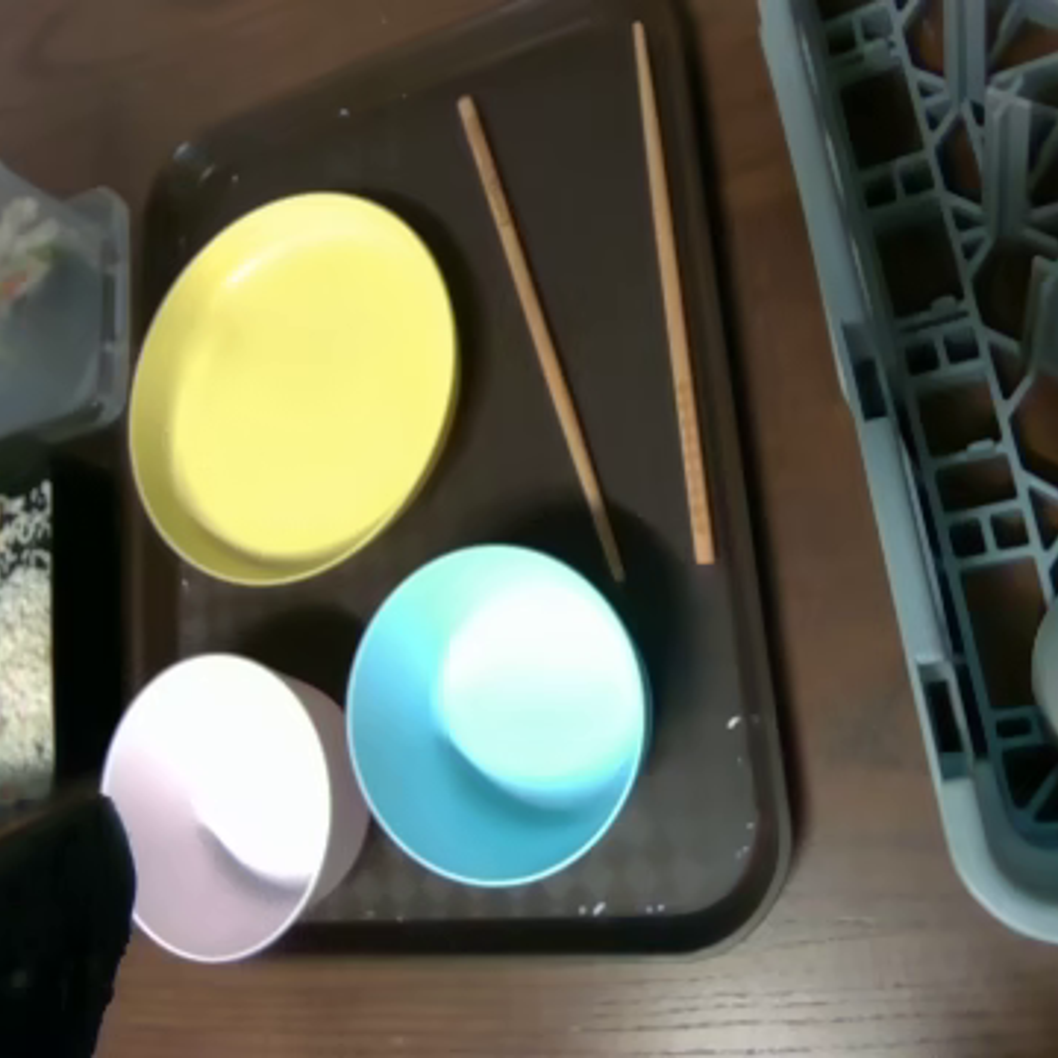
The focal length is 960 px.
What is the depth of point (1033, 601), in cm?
31.1
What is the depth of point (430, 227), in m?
0.438
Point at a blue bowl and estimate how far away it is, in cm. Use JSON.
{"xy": [495, 680], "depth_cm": 38.4}
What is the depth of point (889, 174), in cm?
34.9
